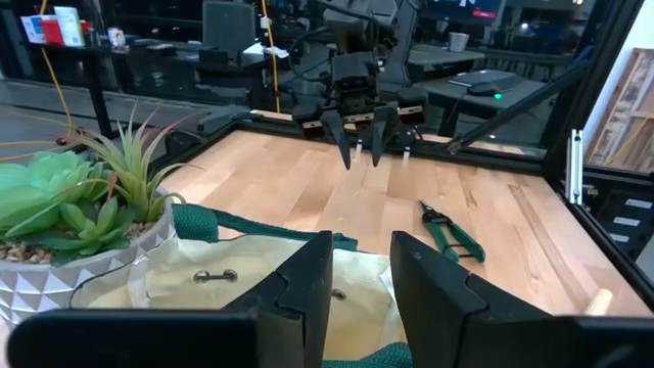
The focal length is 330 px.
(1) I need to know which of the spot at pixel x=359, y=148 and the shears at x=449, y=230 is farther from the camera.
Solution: The spot at pixel x=359, y=148.
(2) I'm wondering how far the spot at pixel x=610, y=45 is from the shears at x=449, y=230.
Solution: Approx. 48.4 centimetres.
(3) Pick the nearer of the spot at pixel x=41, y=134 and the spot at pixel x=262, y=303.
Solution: The spot at pixel x=262, y=303.
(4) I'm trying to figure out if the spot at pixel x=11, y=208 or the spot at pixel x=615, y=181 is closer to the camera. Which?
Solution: The spot at pixel x=11, y=208.
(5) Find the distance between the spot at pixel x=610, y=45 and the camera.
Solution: Approx. 60.7 centimetres.
